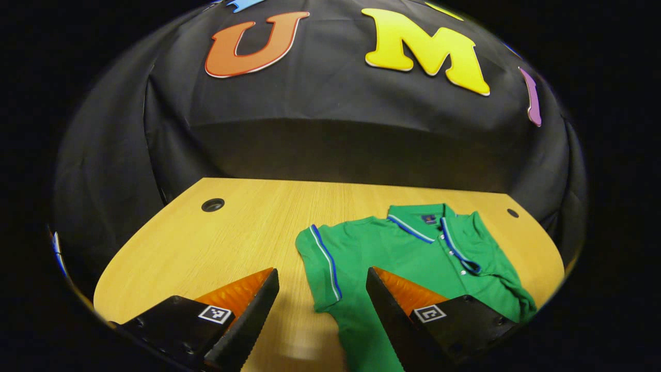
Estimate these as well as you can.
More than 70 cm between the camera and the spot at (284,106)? No.
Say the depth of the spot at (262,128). 32.3 cm.
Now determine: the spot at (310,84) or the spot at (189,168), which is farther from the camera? The spot at (189,168).
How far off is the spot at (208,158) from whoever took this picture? 36.0 cm.
